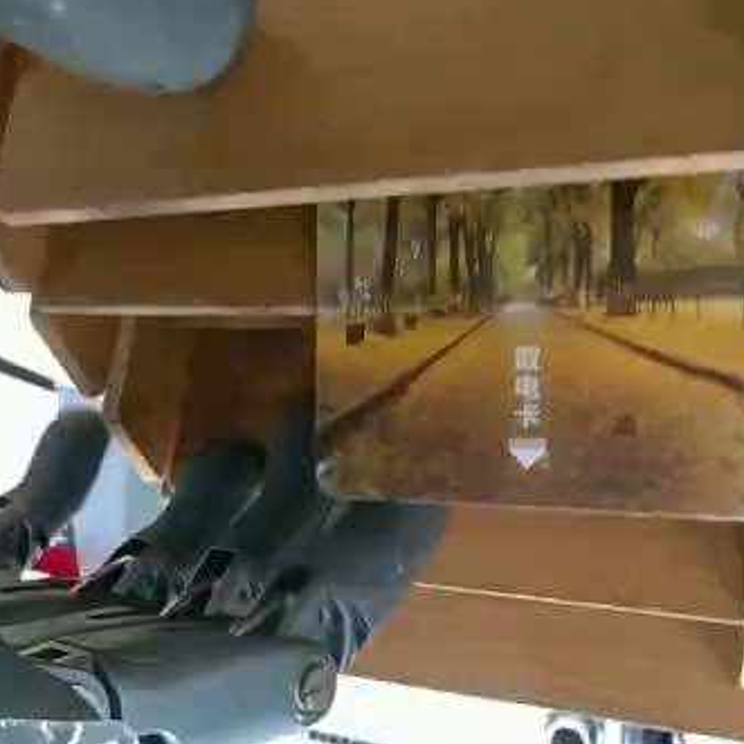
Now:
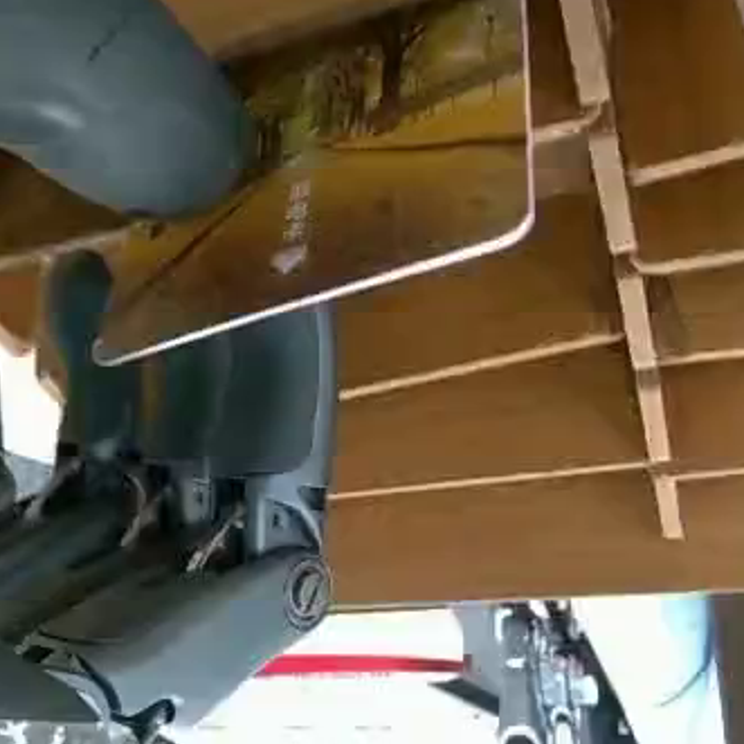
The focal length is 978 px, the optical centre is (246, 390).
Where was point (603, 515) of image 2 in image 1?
[686, 650]
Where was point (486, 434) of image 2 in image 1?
[584, 563]
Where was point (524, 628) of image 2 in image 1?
hidden
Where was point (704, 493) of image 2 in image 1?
out of view
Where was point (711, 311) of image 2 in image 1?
out of view
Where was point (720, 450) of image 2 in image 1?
out of view
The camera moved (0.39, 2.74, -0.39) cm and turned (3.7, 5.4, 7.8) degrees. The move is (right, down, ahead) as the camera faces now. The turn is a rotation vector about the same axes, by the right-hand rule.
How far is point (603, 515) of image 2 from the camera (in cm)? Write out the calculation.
In image 1: (686, 650)
Lens distortion: small
Without the rotation = (686, 650) rotated by (-3.7, -5.4, -7.8) degrees = (620, 652)
Disparity in y = 652 - 515 = 137 px
Pixels from centre = 652 - 390 = 262 px
Depth = (focal length * move down - pixels from centre * move ahead) / disparity = (978 * 2.74 - 262 * (-0.39)) / 137 = (2679.72 - (-102.18)) / 137 = 2781.9 / 137 = 20.3 cm
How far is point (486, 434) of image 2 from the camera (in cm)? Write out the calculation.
In image 1: (584, 563)
Lens distortion: small
Without the rotation = (584, 563) rotated by (-3.7, -5.4, -7.8) degrees = (511, 582)
Disparity in y = 582 - 434 = 148 px
Pixels from centre = 582 - 390 = 192 px
Depth = (focal length * move down - pixels from centre * move ahead) / disparity = (978 * 2.74 - 192 * (-0.39)) / 148 = (2679.72 - (-74.88)) / 148 = 2754.6 / 148 = 18.6 cm
